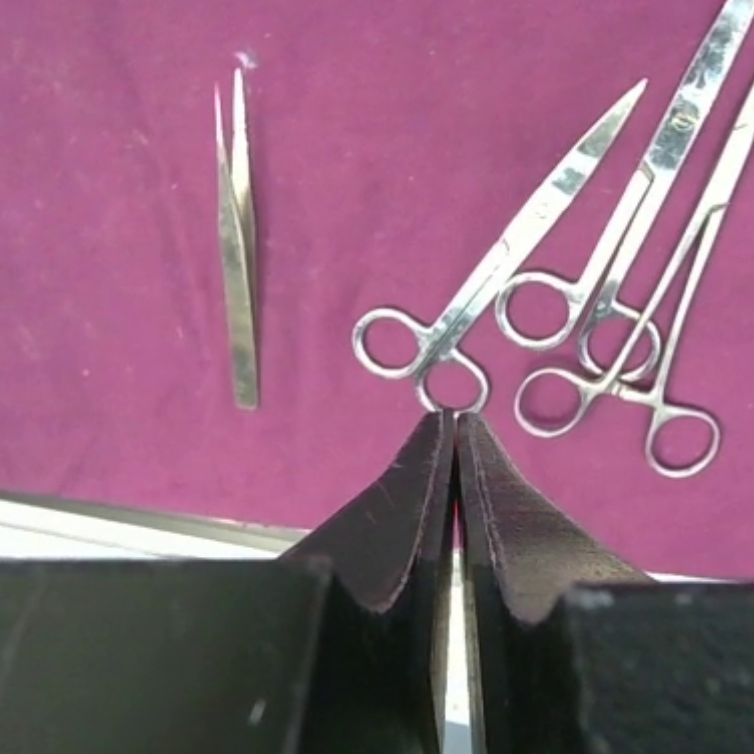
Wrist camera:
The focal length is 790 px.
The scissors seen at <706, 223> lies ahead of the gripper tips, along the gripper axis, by 6.5 cm.
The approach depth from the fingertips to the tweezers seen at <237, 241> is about 8.8 cm.
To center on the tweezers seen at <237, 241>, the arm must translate left.
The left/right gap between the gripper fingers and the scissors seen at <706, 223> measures 6.2 cm right.
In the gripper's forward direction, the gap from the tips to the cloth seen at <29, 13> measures 12.5 cm.
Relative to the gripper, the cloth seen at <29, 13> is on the left.
